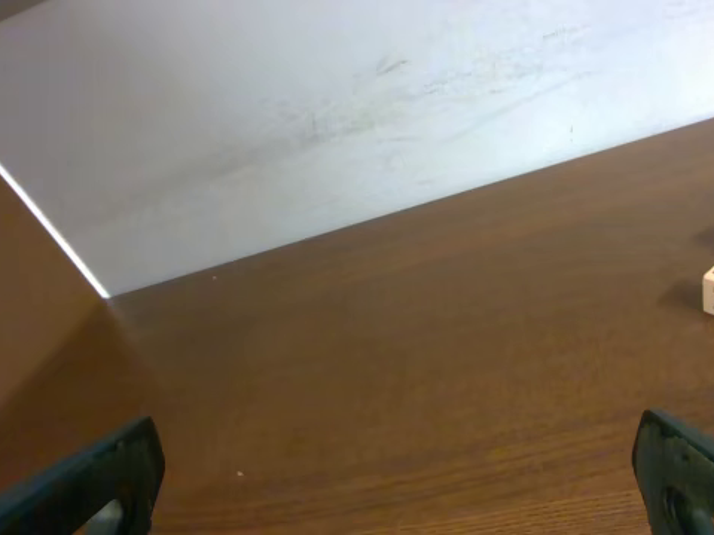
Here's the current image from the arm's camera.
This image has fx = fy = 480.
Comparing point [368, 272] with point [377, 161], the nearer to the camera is point [368, 272].
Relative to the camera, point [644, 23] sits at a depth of 0.48 metres.
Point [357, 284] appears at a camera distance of 0.51 metres.
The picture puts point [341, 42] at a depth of 0.53 metres.
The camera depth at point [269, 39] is 0.54 metres.
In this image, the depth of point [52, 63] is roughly 0.58 metres.
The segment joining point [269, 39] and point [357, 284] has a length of 0.29 metres.
